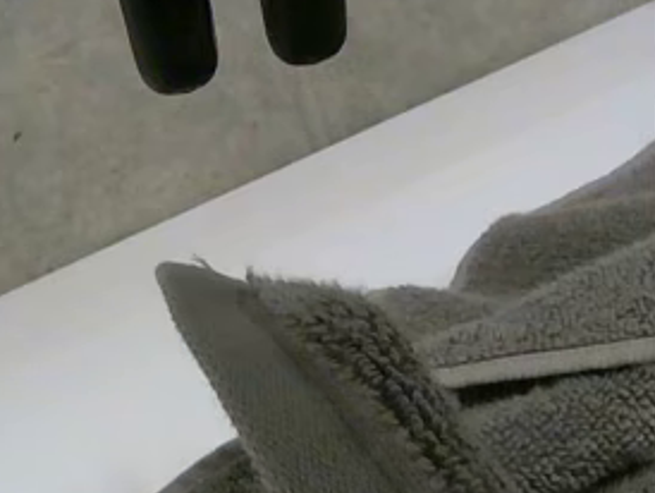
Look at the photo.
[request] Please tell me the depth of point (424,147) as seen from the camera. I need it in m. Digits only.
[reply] 0.632
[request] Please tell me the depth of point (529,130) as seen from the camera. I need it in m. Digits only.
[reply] 0.581
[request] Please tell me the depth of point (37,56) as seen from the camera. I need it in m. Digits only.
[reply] 0.647
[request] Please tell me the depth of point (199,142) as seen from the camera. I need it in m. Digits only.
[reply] 0.700
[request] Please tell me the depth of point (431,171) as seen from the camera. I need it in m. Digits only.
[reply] 0.581
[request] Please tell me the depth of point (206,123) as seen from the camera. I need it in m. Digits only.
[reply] 0.699
